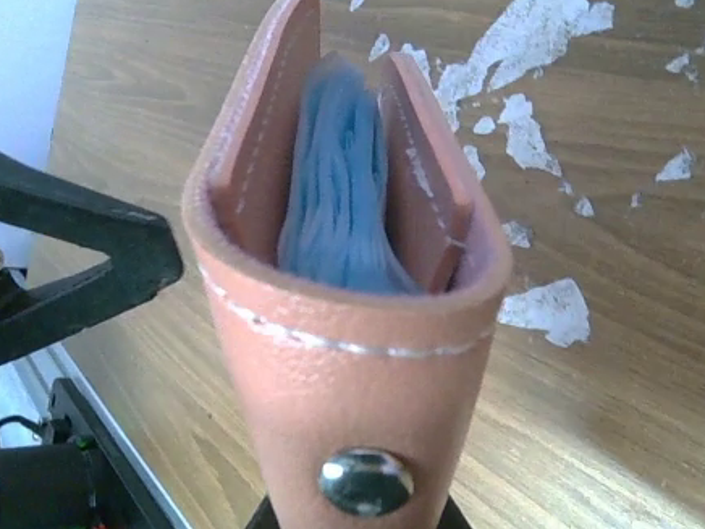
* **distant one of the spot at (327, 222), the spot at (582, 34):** spot at (582, 34)
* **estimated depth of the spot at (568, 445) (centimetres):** 16.8
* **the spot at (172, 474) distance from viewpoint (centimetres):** 33.0
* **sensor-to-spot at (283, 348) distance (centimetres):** 4.1
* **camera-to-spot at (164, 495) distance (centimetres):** 33.7
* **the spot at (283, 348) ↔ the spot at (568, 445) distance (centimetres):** 14.7
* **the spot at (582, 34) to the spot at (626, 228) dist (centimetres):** 5.7
